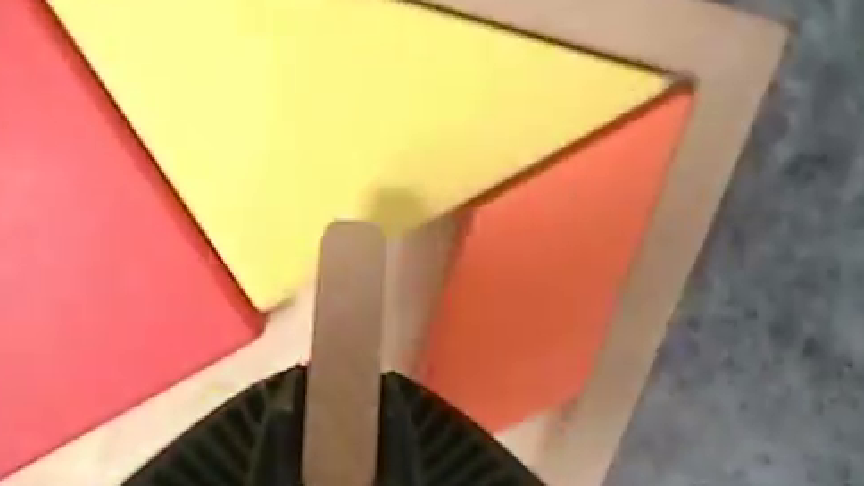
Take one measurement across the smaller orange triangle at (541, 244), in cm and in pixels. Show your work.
Physical size ≈ 2.6 cm
Endpoints: (469, 217), (624, 276)
Size in pixels = √((624 − 469)² + (276 − 217)²) = 166 px
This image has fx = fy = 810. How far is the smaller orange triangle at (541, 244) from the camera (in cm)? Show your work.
Distance from the camera = focal length × physical size ÷ size in pixels = 810 × 2.6 ÷ 166 = 12.7 cm
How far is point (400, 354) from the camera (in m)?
0.133
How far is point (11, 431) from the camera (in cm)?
13.6
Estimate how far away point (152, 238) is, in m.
0.124
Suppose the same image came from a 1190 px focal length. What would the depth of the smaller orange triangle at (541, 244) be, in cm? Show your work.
Distance from the camera = focal length × physical size ÷ size in pixels = 1190 × 2.6 ÷ 166 = 18.6 cm
